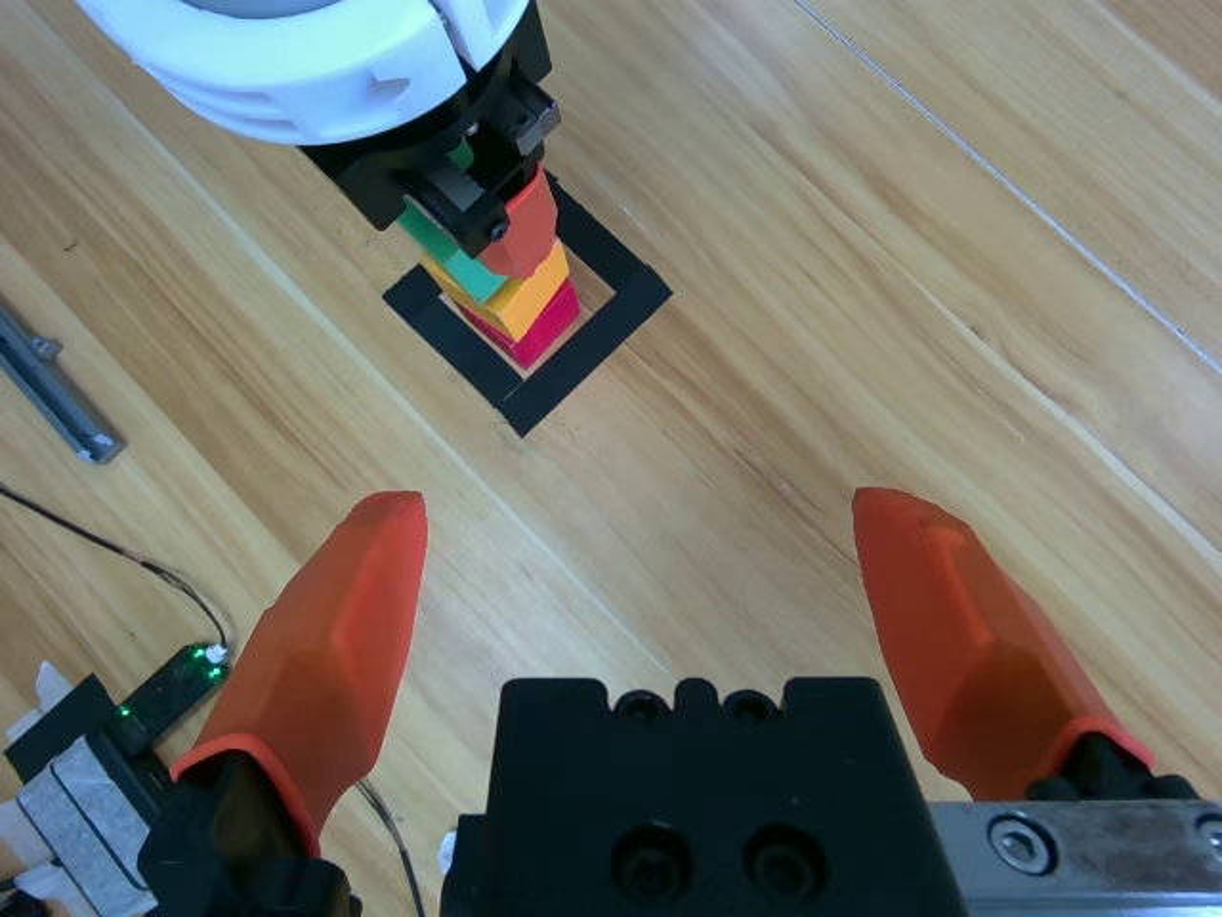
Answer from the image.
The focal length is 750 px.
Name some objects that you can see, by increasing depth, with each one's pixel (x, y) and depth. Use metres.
- gray metal bar: [1154, 856], 0.072 m
- red block: [529, 237], 0.227 m
- orange block: [512, 310], 0.292 m
- red block: [564, 308], 0.338 m
- gray metal bar: [29, 362], 0.363 m
- black square tape outline: [638, 291], 0.367 m

